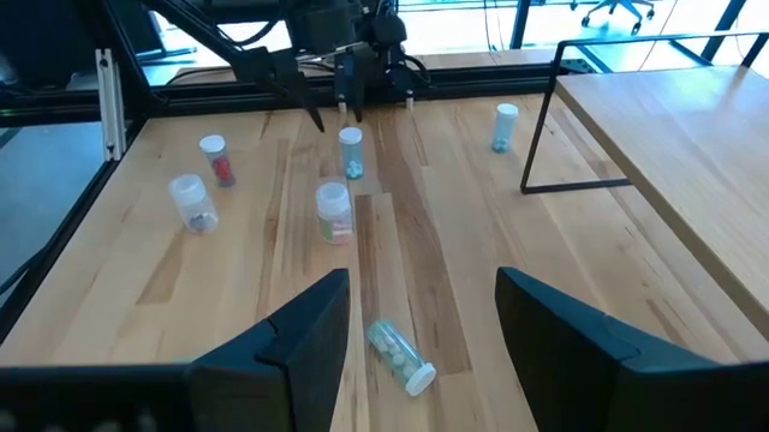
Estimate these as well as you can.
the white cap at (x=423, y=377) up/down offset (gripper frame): 6 inches down
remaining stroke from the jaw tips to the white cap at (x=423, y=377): 5 inches
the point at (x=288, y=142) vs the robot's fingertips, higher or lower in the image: higher
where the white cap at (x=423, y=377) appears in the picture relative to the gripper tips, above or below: below
